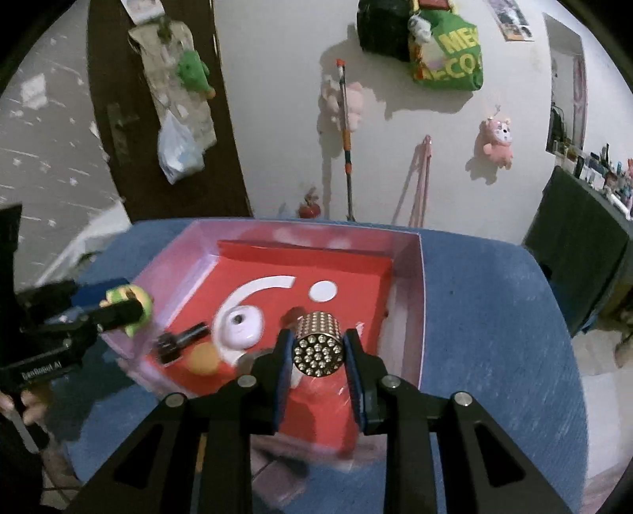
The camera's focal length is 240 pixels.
### After turning this image a quarter turn counterclockwise, is the studded metal cylinder at (x=317, y=345) below or above the dark nail-polish bottle at (x=180, y=342)?
above

### If the frame were rotated by one half-turn, where would the dark nail-polish bottle at (x=180, y=342) sit relative to the studded metal cylinder at (x=317, y=345), right or left?
right

